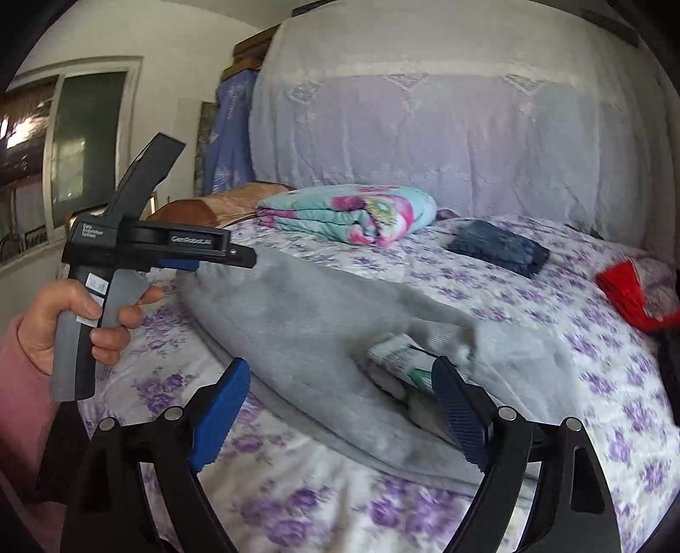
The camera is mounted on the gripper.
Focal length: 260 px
In this image, the depth of pixel <326, 356> is roughly 225mm.
Straight-line distance, pixel <326, 356> to pixel <214, 110>: 1932mm.
The camera is separated from pixel <185, 412> by 69mm.
The distance separating pixel <352, 482> and pixel <434, 189> is roughly 931mm.
The camera is separated from pixel <352, 482> by 130mm.
By my estimate, pixel <236, 241> is 595mm from the camera.
